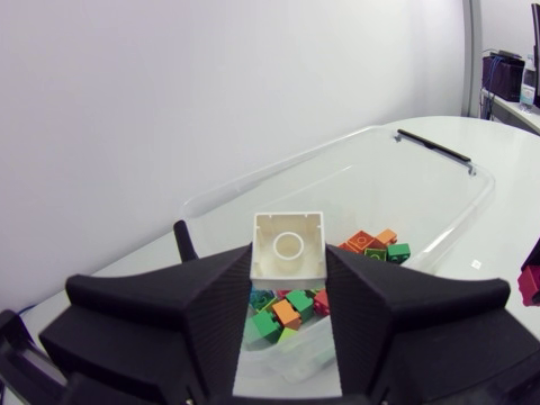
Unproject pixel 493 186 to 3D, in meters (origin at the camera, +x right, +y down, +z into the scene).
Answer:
(0.208, -0.011, 0.171)

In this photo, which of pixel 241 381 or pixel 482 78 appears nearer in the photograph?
pixel 241 381

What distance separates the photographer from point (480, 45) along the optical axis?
52.4 cm

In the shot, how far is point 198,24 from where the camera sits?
0.370 metres

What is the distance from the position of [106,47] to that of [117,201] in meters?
0.284

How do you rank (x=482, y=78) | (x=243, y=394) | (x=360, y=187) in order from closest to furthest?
(x=243, y=394)
(x=360, y=187)
(x=482, y=78)

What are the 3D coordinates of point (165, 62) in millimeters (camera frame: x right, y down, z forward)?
(-190, -243, 377)

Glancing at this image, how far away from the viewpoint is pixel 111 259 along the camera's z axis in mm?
466

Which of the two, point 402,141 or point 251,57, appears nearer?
point 402,141

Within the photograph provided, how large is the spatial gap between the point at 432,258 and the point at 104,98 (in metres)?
0.492

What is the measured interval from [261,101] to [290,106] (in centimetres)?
8.1

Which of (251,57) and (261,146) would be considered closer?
(251,57)

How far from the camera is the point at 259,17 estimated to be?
0.420m

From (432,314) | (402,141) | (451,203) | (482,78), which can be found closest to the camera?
(432,314)

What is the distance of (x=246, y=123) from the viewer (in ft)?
1.705

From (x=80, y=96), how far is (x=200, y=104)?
233 millimetres

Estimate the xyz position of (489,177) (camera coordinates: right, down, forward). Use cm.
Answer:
(21.4, -2.0, 18.0)

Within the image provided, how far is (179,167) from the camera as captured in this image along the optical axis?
479 mm

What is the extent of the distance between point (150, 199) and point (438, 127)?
2.726 ft

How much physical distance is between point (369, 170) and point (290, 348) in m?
0.279

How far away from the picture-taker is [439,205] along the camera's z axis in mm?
280

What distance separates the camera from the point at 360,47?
23.23 inches

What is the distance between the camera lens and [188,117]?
17.64 inches
